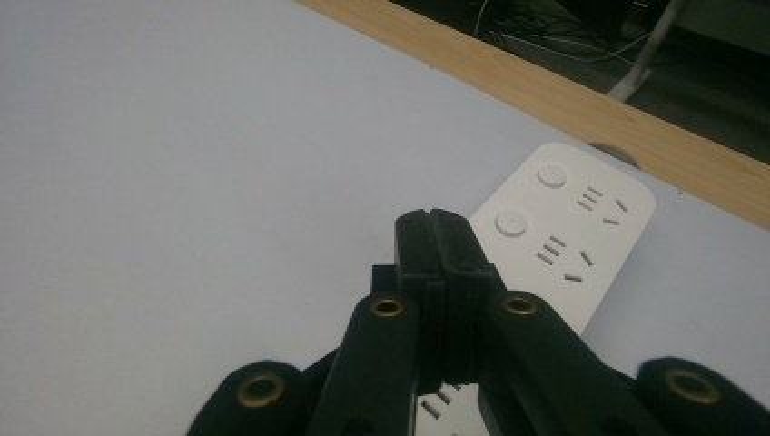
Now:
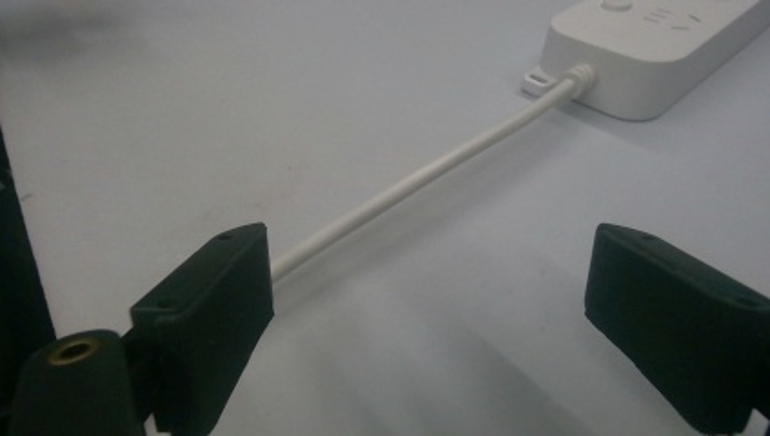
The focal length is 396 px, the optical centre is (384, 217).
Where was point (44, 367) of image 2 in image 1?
on the gripper
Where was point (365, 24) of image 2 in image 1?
[98, 262]
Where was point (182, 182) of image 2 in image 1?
out of view
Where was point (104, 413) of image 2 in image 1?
on the gripper
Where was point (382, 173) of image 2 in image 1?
out of view
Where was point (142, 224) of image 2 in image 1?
out of view
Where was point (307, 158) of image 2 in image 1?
out of view
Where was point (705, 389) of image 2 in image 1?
on the gripper
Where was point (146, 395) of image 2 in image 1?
on the gripper
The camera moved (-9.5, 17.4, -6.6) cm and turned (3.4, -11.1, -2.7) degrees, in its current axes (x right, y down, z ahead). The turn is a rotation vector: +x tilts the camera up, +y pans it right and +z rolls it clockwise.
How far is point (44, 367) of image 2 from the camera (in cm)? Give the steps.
Match in image 1: it moves with the camera, so can't triangulate
Depth by eye ≈ 5.2 cm
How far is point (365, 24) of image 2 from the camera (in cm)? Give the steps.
Match in image 1: (98, 262)
Lens distortion: small
Corrected for the turn = (98, 262) rotated by (-3.4, 11.1, 2.7) degrees = (198, 269)
Disparity in y = 269 - 24 = 245 px
Pixels from centre = 269 - 217 = 52 px
Depth = (focal length × move down - pixels from centre × move ahead) / disparity = (396 × 17.4 - 52 × (-6.6)) / 245 = (6890.4 - (-343.2)) / 245 = 7233.6 / 245 = 29.5 cm
